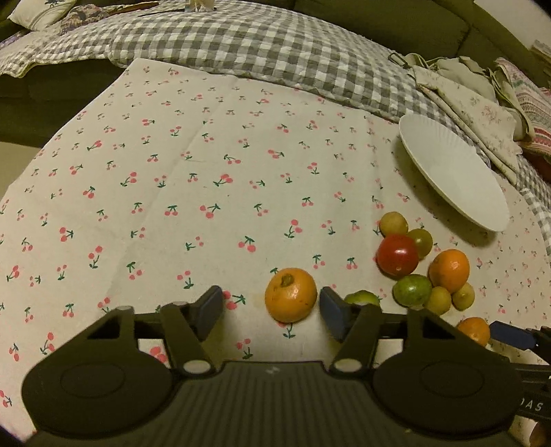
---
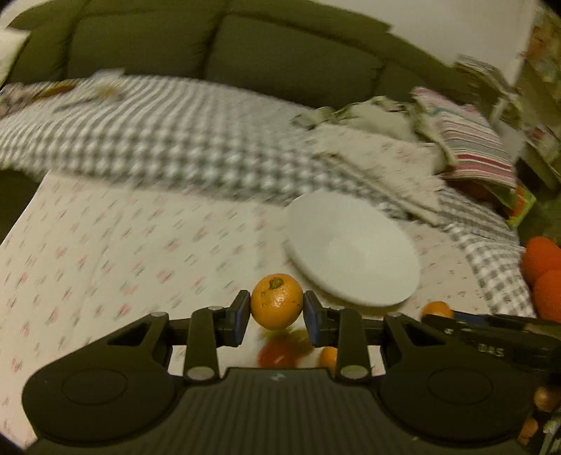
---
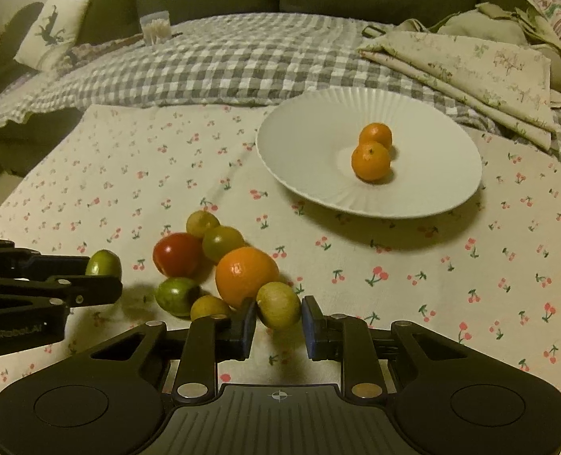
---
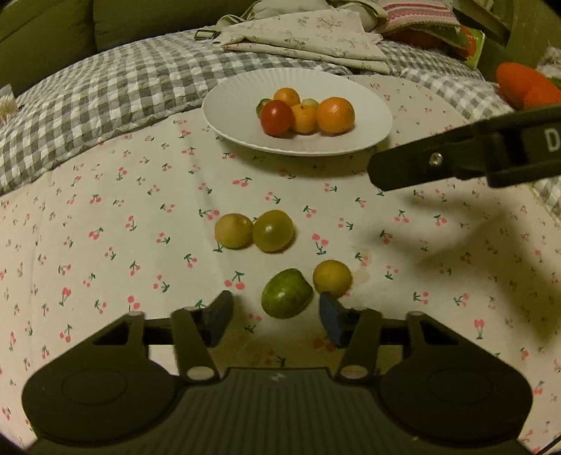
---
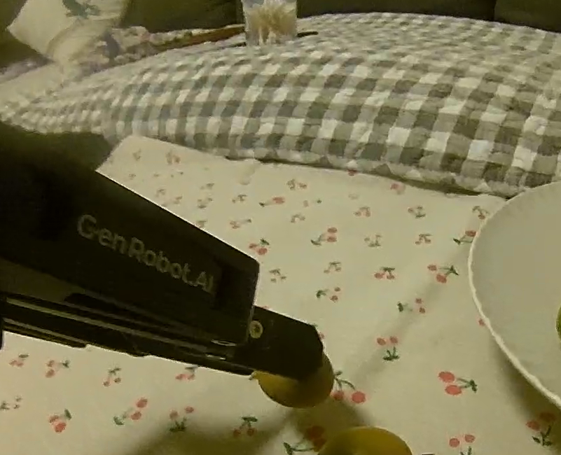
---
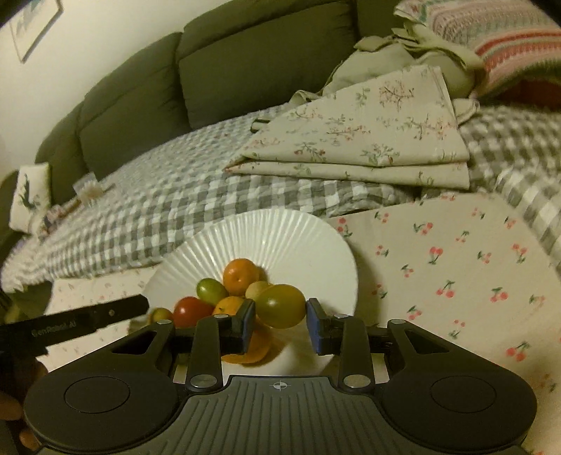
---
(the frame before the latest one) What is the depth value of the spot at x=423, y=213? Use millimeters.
Roughly 326 millimetres from the viewpoint.
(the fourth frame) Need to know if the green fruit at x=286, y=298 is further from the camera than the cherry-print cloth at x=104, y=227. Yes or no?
No
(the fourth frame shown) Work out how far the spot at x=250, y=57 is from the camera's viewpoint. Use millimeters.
About 333 millimetres.
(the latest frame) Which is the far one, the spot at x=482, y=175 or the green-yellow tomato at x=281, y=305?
The spot at x=482, y=175 is further.
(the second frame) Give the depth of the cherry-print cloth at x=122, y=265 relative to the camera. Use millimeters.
The camera is 269 millimetres from the cherry-print cloth at x=122, y=265.
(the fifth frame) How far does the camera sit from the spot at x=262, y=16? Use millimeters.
644 millimetres or so.
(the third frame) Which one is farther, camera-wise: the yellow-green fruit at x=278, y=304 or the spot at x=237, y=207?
The spot at x=237, y=207 is deeper.
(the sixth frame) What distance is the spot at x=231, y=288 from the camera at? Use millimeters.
Estimated at 229 millimetres.
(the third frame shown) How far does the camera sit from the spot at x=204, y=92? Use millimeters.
395 millimetres from the camera.
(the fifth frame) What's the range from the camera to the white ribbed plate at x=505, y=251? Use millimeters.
Somewhere near 223 millimetres.
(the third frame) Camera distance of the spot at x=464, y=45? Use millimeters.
Depth: 372 millimetres.
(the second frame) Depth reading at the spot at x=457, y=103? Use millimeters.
819 millimetres from the camera.
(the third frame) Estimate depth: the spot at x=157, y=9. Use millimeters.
Depth: 793 millimetres.
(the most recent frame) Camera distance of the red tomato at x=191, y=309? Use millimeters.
Roughly 205 millimetres.
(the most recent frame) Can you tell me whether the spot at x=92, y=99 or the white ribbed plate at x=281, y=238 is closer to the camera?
It looks like the white ribbed plate at x=281, y=238 is nearer.
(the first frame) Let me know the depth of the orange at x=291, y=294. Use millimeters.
152 millimetres from the camera.
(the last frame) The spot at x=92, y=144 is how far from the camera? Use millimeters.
It's about 839 millimetres away.
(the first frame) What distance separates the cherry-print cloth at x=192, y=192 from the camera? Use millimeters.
I'd say 211 millimetres.
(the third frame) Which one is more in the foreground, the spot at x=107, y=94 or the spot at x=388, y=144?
Should be the spot at x=388, y=144.
